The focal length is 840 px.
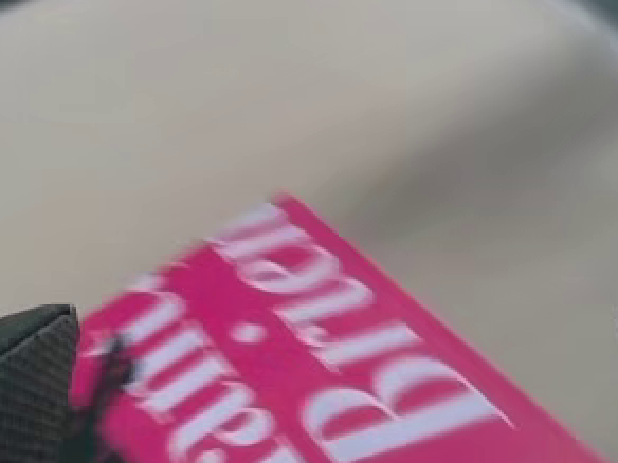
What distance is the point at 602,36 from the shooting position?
0.411 metres

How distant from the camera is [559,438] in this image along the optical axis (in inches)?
7.31

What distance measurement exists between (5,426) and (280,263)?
175mm

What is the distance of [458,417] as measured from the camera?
19.6 centimetres

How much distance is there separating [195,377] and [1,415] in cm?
14.8

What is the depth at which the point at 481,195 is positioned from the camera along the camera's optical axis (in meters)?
0.339

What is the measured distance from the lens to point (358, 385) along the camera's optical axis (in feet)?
0.686

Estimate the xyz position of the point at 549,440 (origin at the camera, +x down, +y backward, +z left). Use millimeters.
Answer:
(47, -186, -53)

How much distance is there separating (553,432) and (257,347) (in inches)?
3.16

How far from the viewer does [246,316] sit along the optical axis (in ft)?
0.775

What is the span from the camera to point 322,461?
0.194 m

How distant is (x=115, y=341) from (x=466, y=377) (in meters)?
0.100

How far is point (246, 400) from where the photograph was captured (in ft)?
0.697

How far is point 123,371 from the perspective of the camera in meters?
0.229

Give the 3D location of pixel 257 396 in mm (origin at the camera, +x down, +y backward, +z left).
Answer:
(43, -213, 13)

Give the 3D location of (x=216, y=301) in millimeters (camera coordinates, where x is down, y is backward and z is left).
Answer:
(21, -243, 27)
